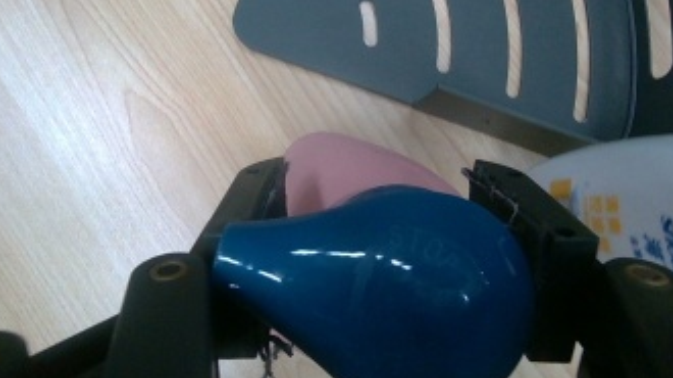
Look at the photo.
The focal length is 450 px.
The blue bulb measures 4.2 centimeters across.
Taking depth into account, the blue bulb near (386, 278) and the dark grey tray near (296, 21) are 18.6 centimeters apart.
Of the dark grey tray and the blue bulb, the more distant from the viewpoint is the dark grey tray.
